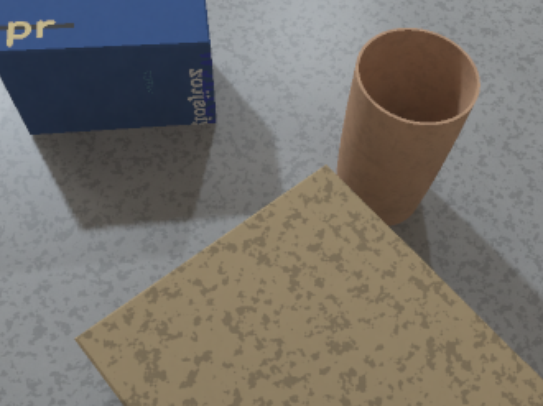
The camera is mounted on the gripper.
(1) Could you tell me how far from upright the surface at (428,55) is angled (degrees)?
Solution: 0 deg.
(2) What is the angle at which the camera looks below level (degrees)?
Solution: 60 deg.
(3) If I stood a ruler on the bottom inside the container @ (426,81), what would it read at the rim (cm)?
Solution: 6.8 cm.
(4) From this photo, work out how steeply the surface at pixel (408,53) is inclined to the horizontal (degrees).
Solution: 90 deg.
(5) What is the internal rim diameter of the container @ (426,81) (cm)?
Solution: 3.9 cm.
